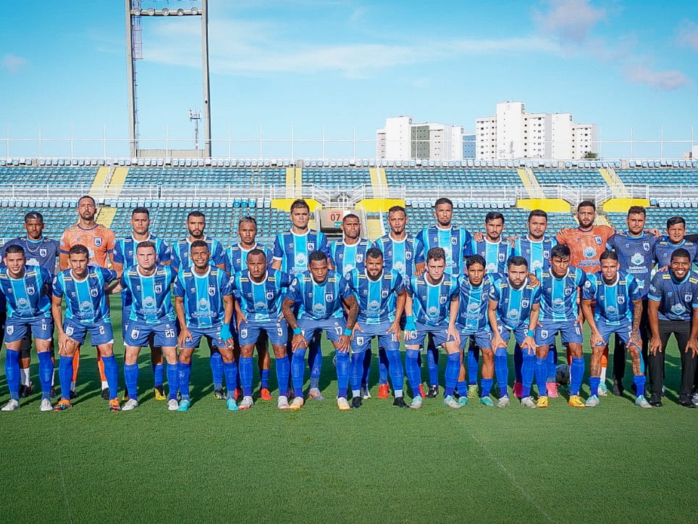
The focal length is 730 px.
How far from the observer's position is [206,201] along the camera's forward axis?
26.9m

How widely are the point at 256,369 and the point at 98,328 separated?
6.88ft

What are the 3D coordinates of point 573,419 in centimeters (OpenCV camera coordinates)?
(190, 133, 613)

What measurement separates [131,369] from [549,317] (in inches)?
151

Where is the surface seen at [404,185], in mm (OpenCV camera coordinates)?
(2296, -3183, 30130)

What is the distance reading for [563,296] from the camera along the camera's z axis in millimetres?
6684

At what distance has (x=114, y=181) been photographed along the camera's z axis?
99.3ft

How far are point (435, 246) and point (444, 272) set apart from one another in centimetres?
54

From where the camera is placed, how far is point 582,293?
680 cm

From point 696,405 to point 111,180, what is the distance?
90.4 feet

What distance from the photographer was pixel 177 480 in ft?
15.2

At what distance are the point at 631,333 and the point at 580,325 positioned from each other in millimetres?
452

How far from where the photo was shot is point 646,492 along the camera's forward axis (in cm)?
444

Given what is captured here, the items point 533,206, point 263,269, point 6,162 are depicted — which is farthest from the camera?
point 6,162

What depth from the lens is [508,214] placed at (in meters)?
26.4

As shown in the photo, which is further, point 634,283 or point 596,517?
point 634,283

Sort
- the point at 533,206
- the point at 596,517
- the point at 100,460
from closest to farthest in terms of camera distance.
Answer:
1. the point at 596,517
2. the point at 100,460
3. the point at 533,206

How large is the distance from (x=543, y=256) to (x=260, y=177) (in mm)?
24163

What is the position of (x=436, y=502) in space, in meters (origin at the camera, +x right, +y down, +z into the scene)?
(0.52, 1.43, 4.31)

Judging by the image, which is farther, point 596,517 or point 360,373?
point 360,373

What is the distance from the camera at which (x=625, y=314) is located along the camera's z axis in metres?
6.72

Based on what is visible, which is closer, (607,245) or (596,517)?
(596,517)

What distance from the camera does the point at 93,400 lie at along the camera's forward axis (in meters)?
6.85
